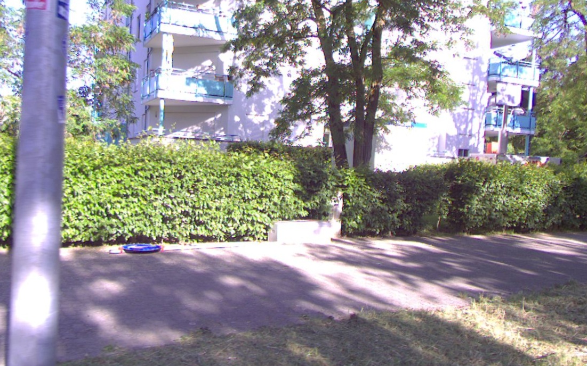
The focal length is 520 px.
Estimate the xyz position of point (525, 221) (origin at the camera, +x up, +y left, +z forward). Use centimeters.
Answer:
(-86, -536, 1306)

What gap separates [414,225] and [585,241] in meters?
3.54

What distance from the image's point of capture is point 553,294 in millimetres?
6204

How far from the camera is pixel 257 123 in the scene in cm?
2534

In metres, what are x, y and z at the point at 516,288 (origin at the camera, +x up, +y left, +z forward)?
(-1.16, -2.50, 6.34)

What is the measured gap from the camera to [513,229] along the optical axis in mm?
12869

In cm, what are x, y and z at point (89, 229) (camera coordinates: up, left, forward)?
(-64, 293, 725)

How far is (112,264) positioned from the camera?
6113 mm

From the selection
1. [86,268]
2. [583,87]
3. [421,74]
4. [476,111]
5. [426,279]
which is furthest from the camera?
[476,111]

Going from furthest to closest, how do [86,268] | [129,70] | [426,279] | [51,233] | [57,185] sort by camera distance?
[129,70] → [426,279] → [86,268] → [51,233] → [57,185]

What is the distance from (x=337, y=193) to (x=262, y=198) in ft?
5.95

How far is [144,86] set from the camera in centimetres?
2428

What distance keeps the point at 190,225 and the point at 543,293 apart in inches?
194

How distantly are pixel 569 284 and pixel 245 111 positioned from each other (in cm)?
1939

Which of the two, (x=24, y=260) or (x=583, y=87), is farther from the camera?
(x=583, y=87)

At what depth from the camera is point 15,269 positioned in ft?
18.2

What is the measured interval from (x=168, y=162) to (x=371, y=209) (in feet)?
14.3

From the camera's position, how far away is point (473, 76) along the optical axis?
31.8m

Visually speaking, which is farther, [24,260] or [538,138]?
[538,138]

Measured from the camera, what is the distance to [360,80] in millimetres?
16519

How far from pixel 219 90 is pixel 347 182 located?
15.0 meters

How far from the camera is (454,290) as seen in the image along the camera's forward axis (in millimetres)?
6264

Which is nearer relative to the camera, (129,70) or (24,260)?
(24,260)
